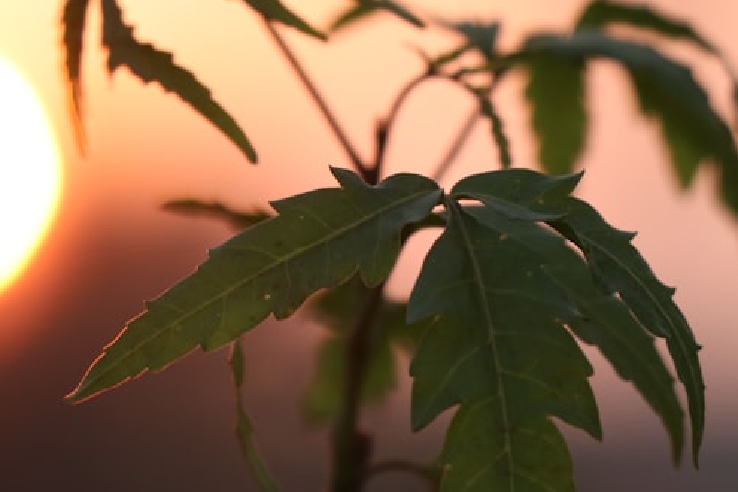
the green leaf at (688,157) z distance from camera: 280 mm.
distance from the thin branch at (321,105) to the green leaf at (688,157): 72 mm.
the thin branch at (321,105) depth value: 240 mm.
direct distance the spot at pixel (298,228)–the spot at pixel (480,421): 27 mm.
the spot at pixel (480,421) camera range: 183 mm.
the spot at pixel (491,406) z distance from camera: 183 mm.
